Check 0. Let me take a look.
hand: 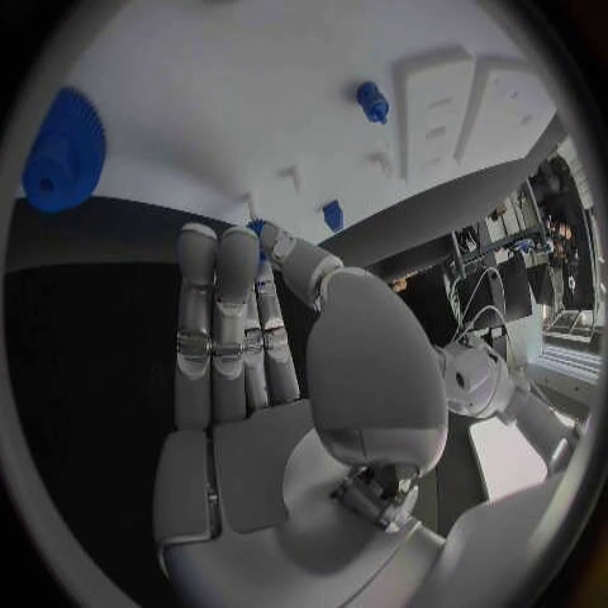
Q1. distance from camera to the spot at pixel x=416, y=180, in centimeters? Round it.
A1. 15 centimetres.

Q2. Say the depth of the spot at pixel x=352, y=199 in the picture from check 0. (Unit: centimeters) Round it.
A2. 17 centimetres.

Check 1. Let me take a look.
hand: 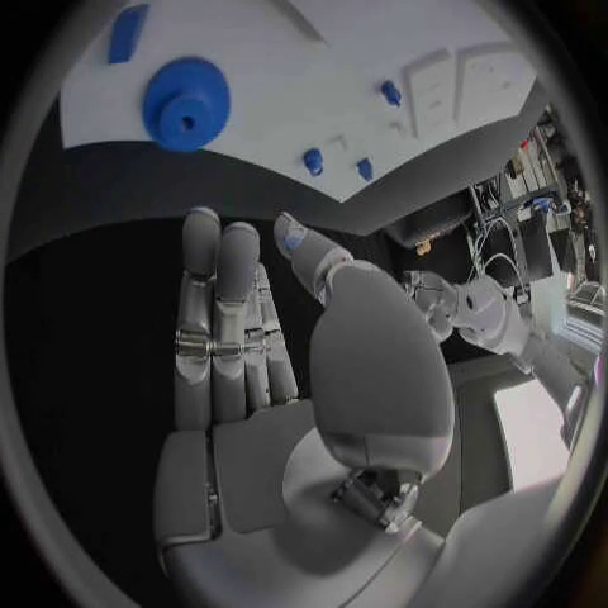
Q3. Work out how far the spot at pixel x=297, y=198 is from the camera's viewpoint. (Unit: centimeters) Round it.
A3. 26 centimetres.

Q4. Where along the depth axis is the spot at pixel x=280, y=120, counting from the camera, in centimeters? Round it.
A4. 12 centimetres.

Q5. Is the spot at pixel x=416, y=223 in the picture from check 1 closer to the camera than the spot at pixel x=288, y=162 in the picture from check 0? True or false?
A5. False.

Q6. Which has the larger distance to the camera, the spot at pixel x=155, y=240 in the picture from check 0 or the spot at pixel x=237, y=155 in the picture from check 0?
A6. The spot at pixel x=155, y=240 in the picture from check 0.

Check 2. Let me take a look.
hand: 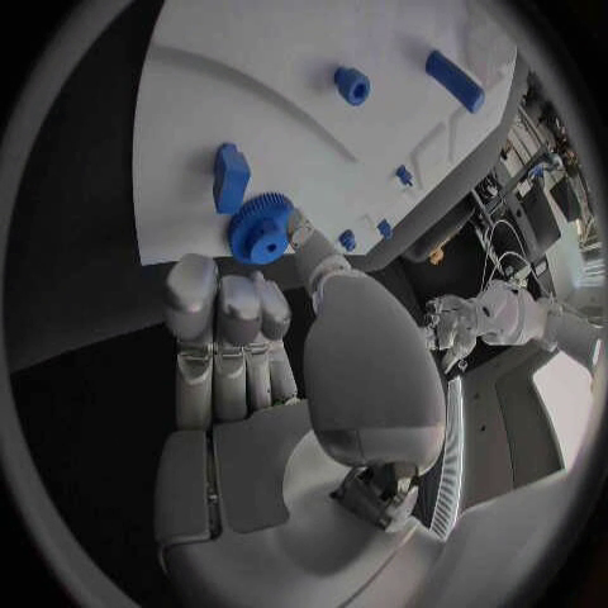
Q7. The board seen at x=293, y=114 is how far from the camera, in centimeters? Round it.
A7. 7 centimetres.

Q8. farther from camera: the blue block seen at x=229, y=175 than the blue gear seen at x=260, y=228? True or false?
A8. False.

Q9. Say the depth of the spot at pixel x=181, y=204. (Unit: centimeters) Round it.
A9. 8 centimetres.

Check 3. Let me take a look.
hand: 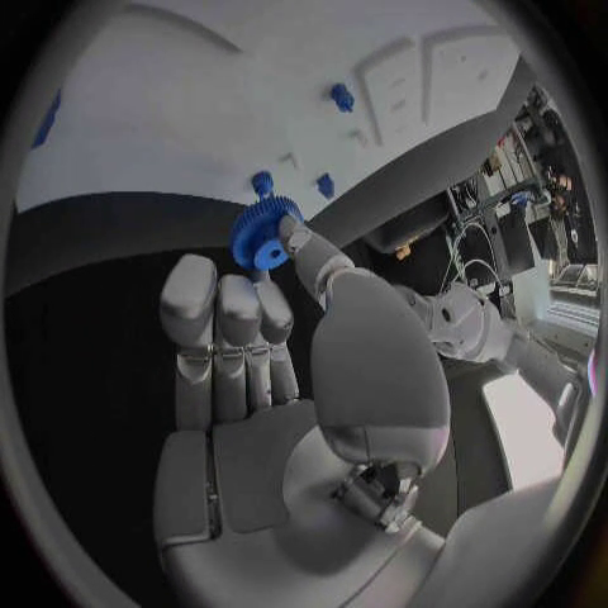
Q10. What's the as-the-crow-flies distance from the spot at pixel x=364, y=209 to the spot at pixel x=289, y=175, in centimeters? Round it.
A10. 28 centimetres.

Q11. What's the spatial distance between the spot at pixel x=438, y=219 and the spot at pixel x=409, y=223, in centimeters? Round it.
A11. 23 centimetres.

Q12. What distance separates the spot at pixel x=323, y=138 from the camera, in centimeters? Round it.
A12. 14 centimetres.

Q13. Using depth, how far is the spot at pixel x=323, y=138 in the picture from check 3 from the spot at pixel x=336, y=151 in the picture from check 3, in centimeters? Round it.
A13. 3 centimetres.

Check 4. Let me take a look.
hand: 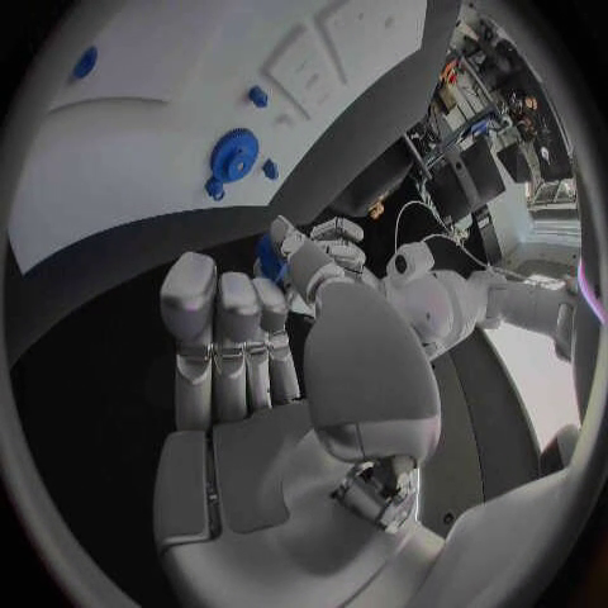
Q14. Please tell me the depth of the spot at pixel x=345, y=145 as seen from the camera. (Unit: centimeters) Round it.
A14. 32 centimetres.

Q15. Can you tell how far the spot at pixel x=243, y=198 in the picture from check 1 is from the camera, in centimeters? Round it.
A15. 21 centimetres.

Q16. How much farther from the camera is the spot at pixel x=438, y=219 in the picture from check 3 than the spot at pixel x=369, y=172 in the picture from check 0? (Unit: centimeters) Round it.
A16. 83 centimetres.

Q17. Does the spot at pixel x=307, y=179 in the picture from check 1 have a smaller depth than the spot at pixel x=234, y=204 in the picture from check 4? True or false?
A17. True.

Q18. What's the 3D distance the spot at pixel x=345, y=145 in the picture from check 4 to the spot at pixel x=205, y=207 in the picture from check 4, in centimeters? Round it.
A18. 32 centimetres.

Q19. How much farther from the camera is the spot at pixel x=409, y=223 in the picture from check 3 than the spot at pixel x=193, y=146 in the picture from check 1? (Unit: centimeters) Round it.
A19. 101 centimetres.

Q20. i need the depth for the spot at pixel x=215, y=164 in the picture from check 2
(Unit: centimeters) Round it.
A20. 7 centimetres.

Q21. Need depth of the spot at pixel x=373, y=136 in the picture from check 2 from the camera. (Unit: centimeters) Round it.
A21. 10 centimetres.

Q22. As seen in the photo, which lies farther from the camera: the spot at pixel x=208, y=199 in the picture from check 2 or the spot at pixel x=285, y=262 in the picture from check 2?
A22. The spot at pixel x=285, y=262 in the picture from check 2.

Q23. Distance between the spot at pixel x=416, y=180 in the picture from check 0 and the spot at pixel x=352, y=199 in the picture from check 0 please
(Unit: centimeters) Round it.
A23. 8 centimetres.

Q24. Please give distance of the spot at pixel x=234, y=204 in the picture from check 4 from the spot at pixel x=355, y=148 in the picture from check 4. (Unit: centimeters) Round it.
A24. 33 centimetres.

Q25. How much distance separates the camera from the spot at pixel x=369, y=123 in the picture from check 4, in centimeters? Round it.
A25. 28 centimetres.

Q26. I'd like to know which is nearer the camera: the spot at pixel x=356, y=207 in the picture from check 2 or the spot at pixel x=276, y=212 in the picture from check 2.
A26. The spot at pixel x=276, y=212 in the picture from check 2.

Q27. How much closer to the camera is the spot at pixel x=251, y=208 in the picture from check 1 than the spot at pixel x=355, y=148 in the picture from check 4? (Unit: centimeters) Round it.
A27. 12 centimetres.

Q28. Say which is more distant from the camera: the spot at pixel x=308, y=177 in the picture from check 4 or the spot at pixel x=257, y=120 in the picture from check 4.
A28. The spot at pixel x=308, y=177 in the picture from check 4.

